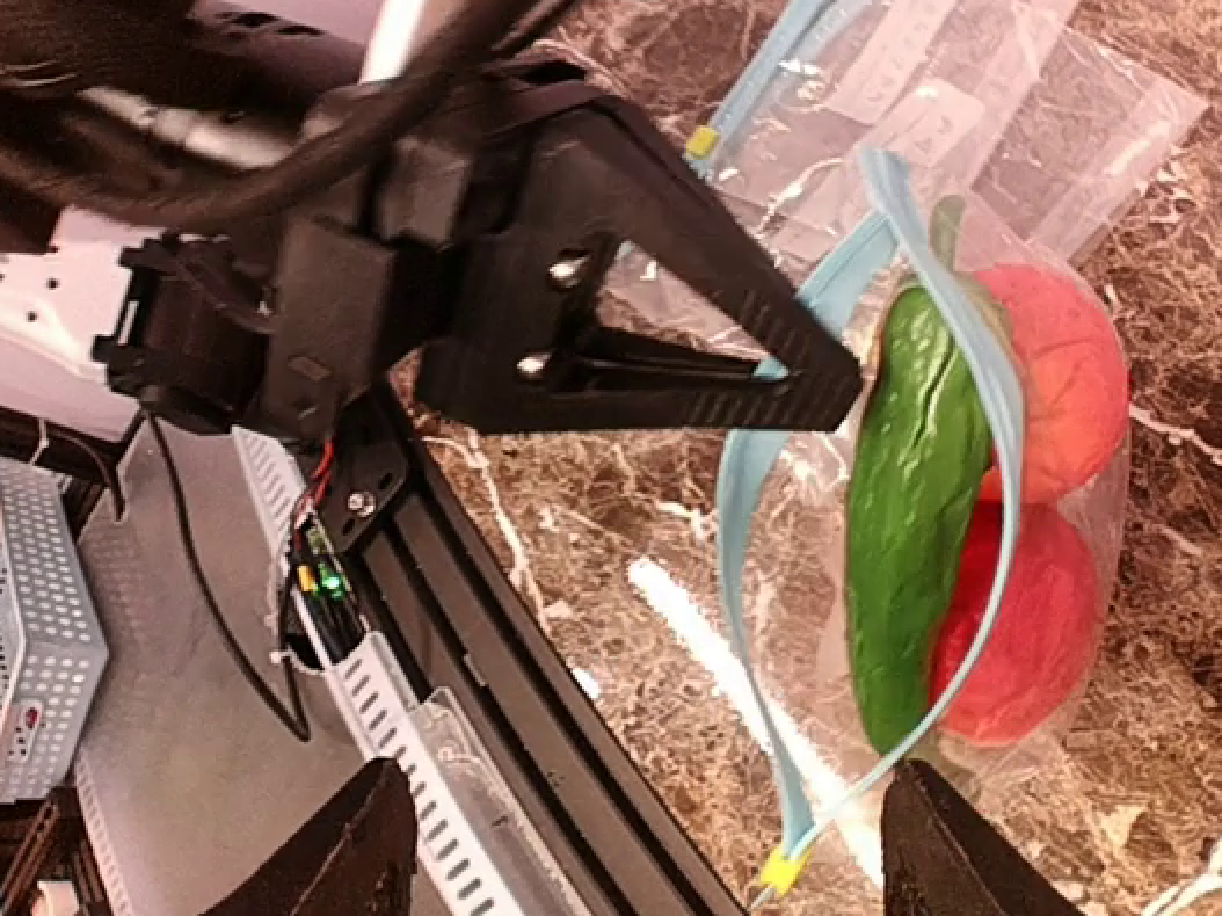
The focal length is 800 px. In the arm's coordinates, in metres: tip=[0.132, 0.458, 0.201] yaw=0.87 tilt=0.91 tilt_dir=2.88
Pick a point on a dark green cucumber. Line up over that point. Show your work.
Dark green cucumber: at (924, 460)
Spot straight below the gripper: (852, 740)
Error right in the image ≈ 0.028 m
Error up in the image ≈ 0.059 m
Image right, in the arm's axes = (cos(yaw), sin(yaw)) = (cos(0.87), sin(0.87)) = (0.645, 0.764)
Image up, in the arm's axes = (-sin(yaw), cos(yaw)) = (-0.764, 0.645)
Move = error right × image right + error up × image up = 0.028 × (0.645, 0.764) + 0.059 × (-0.764, 0.645) = (-0.027, 0.059) m
Target = tip + move = (0.132, 0.458) + (-0.027, 0.059) = (0.105, 0.517) m
Length of the move = √((-0.027)² + 0.059²) = 0.065 m
Lined up to begin with (within 0.02 m)? 0.065 ≥ 0.02, so no
